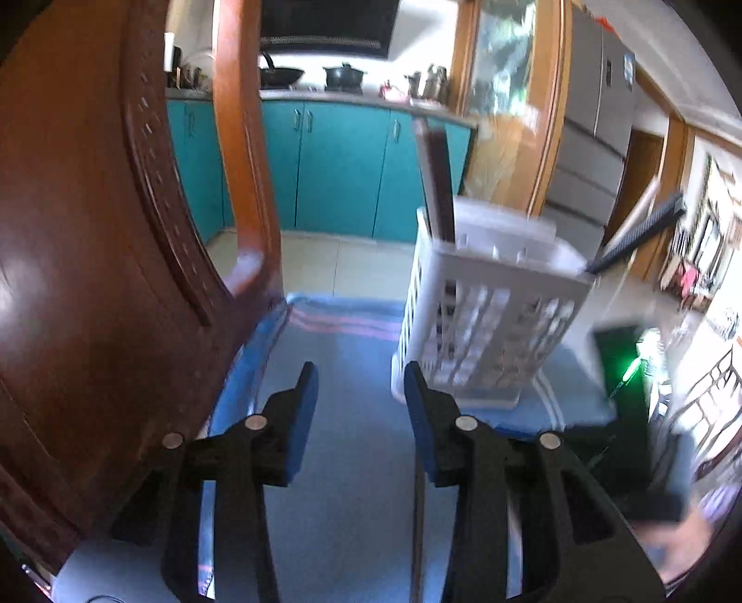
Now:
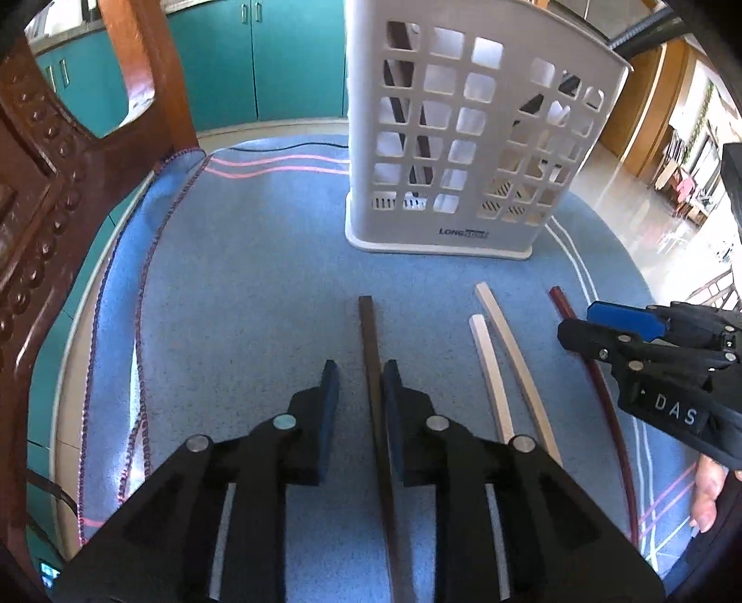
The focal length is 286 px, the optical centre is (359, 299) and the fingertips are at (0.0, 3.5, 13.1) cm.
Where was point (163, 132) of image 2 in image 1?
[266, 288]
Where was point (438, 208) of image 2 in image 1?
[455, 382]
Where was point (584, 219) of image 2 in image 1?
[566, 368]
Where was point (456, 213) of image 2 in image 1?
[465, 385]
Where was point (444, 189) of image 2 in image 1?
[460, 372]
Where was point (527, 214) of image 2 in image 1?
[516, 379]
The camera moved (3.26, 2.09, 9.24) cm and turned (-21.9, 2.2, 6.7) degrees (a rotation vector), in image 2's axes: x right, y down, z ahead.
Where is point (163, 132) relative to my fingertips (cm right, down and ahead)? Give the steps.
Match in image 1: (266, 288)
Lens distortion: too large to triangulate
Depth: about 13.3 cm
Right of the camera: about -13.1 cm
Down from the camera: about -11.2 cm
From the fingertips = (right, down, depth) - fingertips = (-13.1, -11.2, 13.3) - (0.0, 3.5, 13.1) = (-13.1, -14.7, 0.2) cm
Between the fingers? no
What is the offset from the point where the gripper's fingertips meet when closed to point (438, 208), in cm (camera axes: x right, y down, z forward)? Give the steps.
Match in image 1: (455, 382)
Lens distortion: too large to triangulate
Depth: about 14.9 cm
Right of the camera: about 4.4 cm
Down from the camera: about -5.1 cm
From the fingertips = (right, down, depth) - fingertips = (4.4, -5.1, 14.9) - (0.0, 3.5, 13.1) = (4.4, -8.6, 1.8) cm
Between the fingers? no
